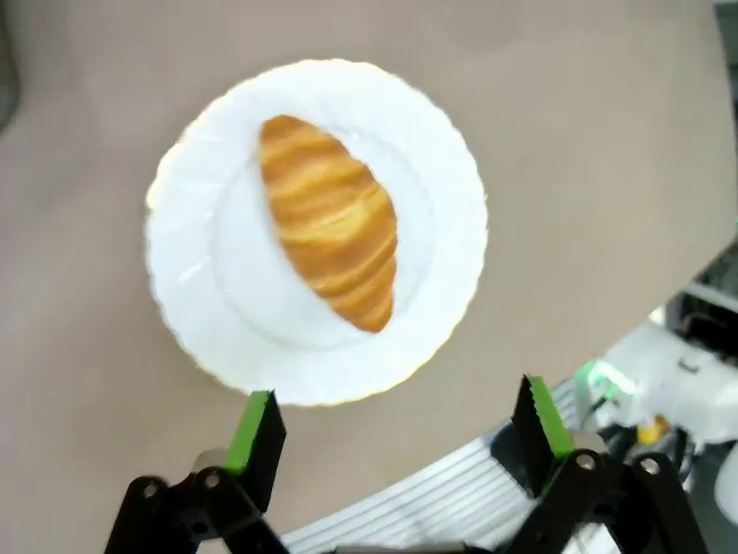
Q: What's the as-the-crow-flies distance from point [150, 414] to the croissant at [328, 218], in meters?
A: 0.188
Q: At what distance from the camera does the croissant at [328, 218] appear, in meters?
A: 0.221
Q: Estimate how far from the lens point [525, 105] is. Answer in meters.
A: 0.289
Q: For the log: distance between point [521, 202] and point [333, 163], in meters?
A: 0.166
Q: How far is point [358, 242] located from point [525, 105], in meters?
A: 0.182
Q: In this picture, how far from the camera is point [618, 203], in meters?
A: 0.351
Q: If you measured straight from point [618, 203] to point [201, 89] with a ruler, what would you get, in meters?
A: 0.369
